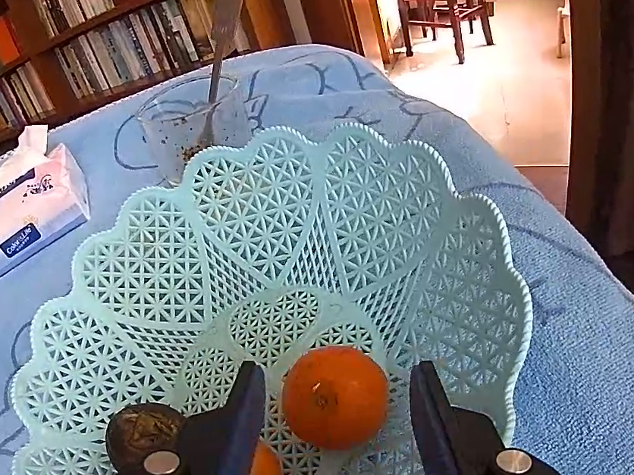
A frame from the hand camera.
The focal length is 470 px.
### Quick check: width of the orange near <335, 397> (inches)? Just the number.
1.5

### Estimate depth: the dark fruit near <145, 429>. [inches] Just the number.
6.6

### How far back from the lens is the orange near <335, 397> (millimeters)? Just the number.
149

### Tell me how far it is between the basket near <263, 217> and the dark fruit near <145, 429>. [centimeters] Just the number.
12.1

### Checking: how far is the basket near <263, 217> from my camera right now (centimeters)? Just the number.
23.8

